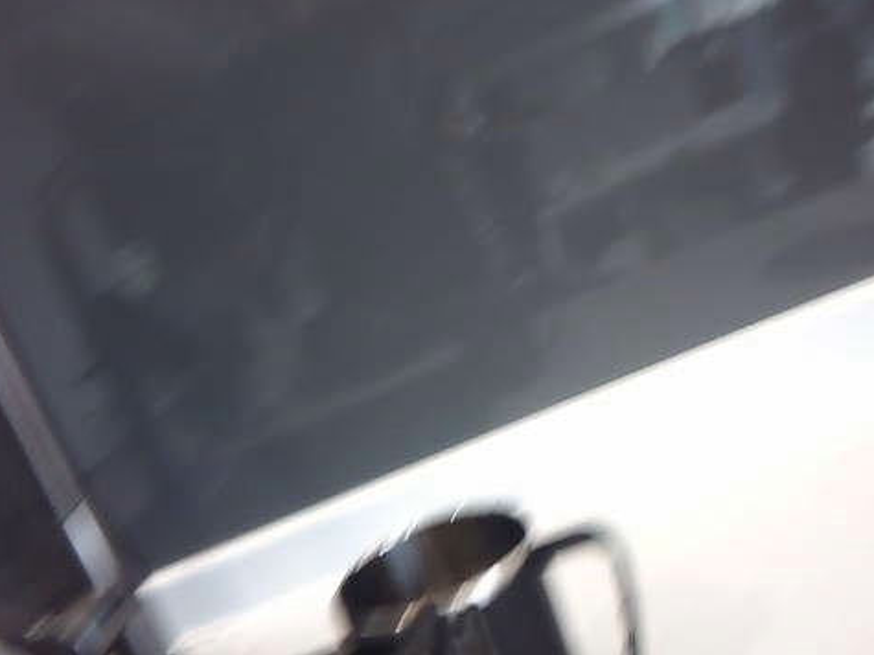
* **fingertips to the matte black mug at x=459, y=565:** 0.291 metres
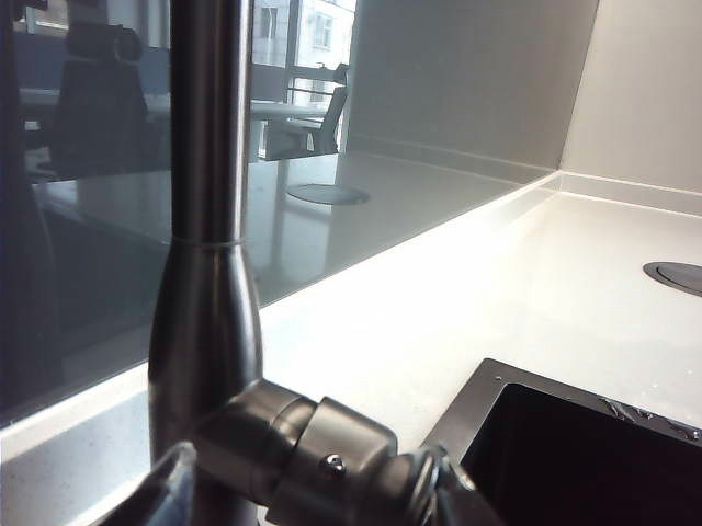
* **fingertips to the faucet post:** 0.083 metres
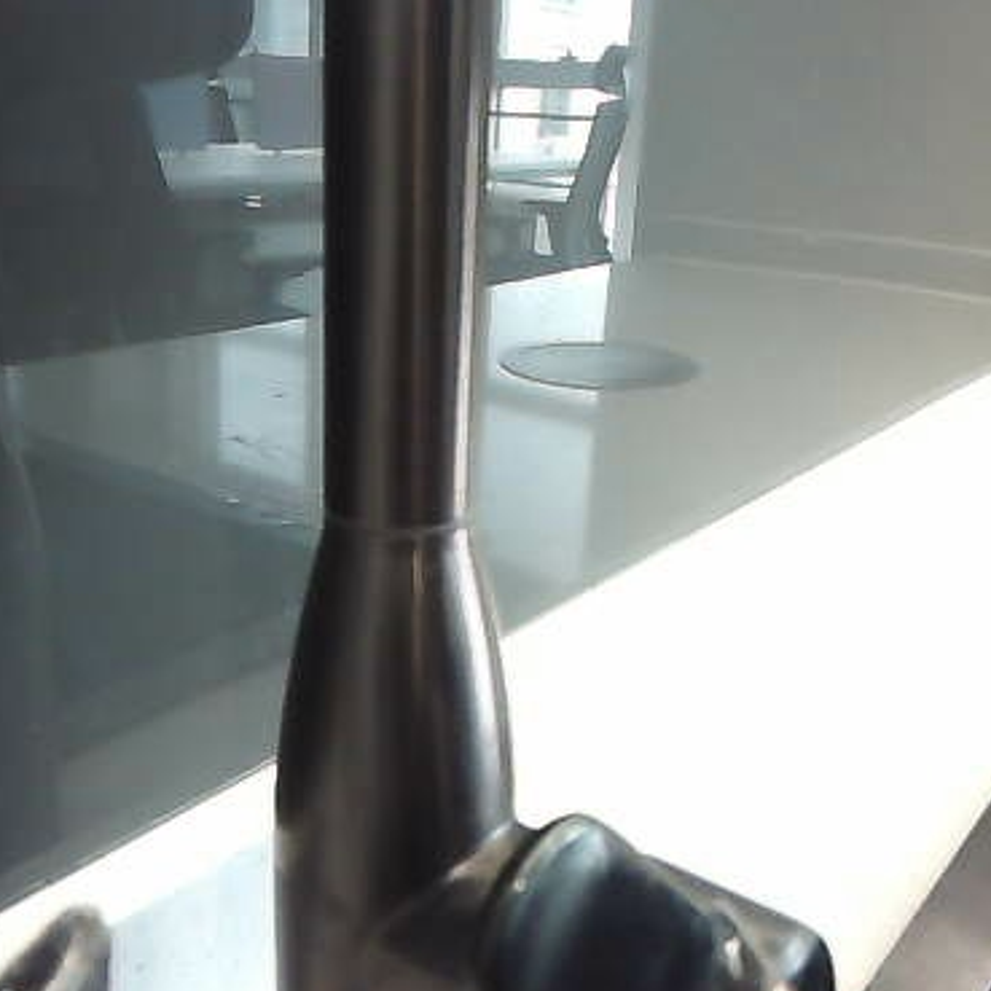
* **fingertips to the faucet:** 0.013 metres
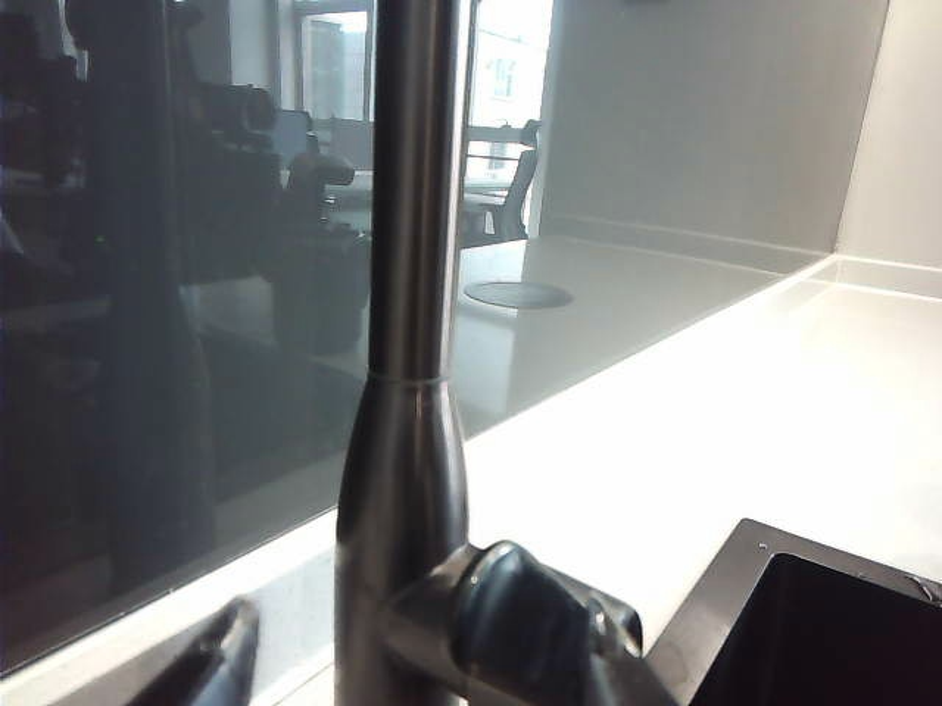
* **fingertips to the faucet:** 0.032 metres
